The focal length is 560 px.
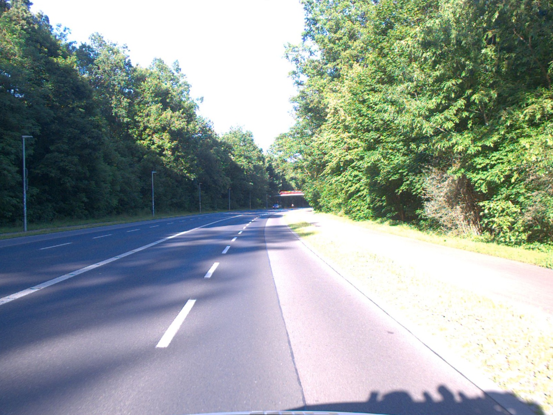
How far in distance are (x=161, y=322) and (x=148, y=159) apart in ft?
219

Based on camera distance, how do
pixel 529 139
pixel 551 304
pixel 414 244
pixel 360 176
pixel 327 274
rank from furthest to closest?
pixel 360 176 → pixel 414 244 → pixel 529 139 → pixel 327 274 → pixel 551 304

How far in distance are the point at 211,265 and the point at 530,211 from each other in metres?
9.76

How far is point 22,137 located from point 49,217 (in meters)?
7.49

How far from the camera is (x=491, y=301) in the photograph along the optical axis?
9082 mm

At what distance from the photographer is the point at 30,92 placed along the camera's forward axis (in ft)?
120

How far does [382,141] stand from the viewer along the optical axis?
28.3m

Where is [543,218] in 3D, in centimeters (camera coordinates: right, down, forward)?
(805, 31, 1700)

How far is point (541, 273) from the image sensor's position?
12.8 meters

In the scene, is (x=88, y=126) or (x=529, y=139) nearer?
(x=529, y=139)

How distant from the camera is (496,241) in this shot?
2136 centimetres

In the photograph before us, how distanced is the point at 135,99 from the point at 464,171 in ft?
197

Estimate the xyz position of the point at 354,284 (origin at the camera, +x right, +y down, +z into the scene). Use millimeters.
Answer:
(1587, 1512, 11487)

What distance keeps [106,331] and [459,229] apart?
19.7 metres

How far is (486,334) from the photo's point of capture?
22.8ft

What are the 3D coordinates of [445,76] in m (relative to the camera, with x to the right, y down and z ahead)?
(5.97, -4.40, 19.83)

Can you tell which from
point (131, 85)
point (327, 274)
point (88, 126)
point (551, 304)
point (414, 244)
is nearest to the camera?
point (551, 304)

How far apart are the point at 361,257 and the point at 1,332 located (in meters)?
11.4

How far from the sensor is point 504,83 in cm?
1935

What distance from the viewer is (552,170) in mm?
15699

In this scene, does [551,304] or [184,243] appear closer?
[551,304]

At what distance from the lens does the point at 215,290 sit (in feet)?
34.5

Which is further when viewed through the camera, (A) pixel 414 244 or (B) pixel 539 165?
(A) pixel 414 244
